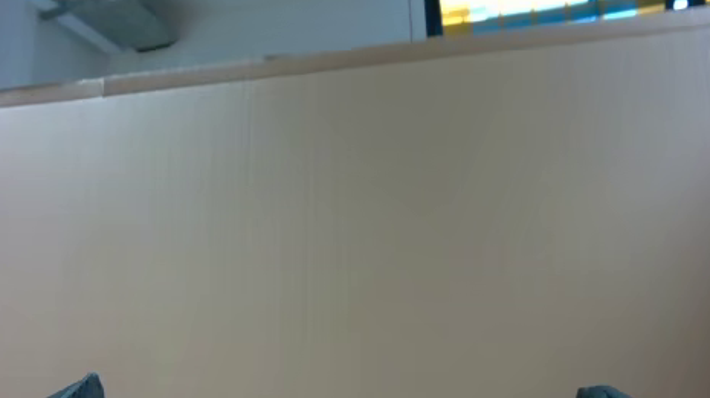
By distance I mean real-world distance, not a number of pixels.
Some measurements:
distance from pixel (506, 256) to pixel (290, 214) is roughly 302 millimeters
Measured from the camera, pixel (249, 70) is 775 millimeters away.
Pixel (84, 356) has a depth from the camera of 729 millimeters.
In this image, the depth of pixel (506, 256) is roughly 643 millimeters.
The camera sees pixel (406, 342) at a depth of 643 millimeters.
